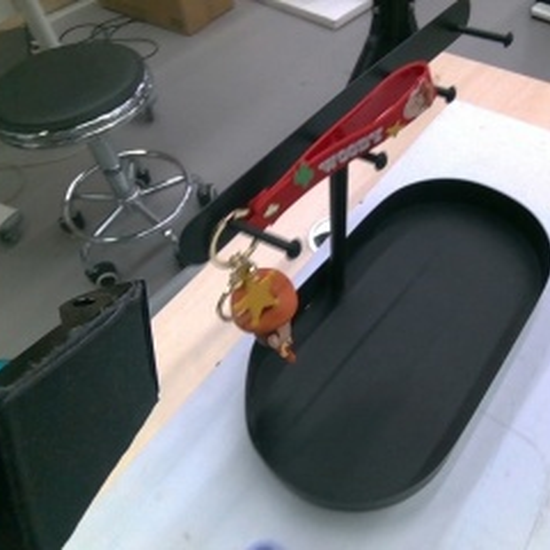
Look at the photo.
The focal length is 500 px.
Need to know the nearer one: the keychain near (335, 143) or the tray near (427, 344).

keychain

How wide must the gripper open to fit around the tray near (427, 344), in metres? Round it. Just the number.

0.16

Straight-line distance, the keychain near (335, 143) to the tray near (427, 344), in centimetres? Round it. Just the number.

21

